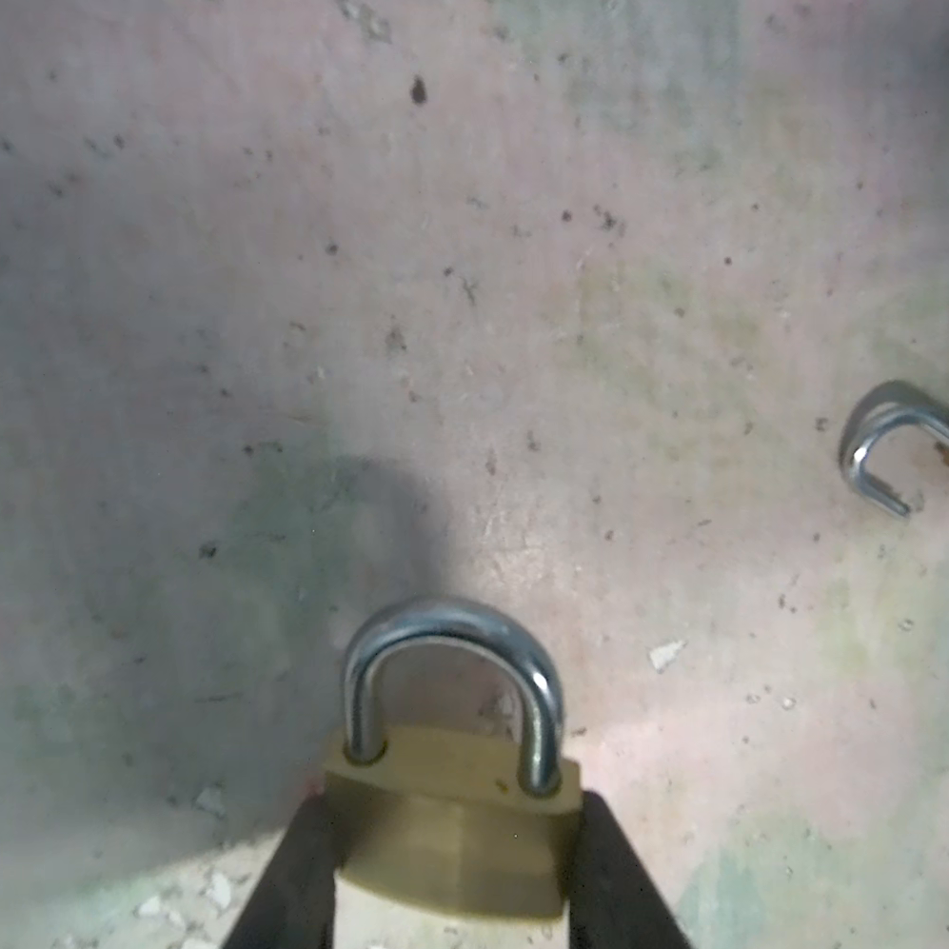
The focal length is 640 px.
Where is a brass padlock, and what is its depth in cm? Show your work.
Position in the image: (455, 821)
Opposite edges: (340, 736), (579, 779)
Apparent size = √((579 − 340)² + (779 − 736)²) = 243 px
True size ≈ 3.5 cm
Distance = focal length × true size / apparent size = 640 × 3.5 / 243 = 9.2 cm
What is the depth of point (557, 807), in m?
0.09
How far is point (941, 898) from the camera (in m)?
0.15
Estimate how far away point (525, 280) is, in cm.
8.9
